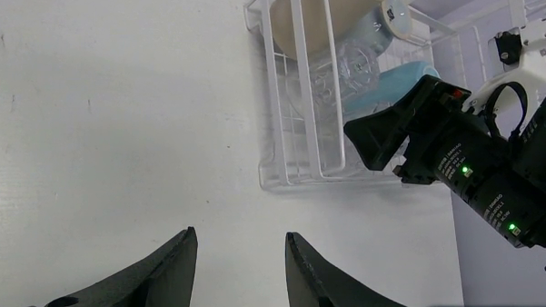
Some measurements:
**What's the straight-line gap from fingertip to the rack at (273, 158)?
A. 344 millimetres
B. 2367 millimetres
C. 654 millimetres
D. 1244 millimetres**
A.

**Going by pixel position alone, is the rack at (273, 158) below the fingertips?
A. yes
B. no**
B.

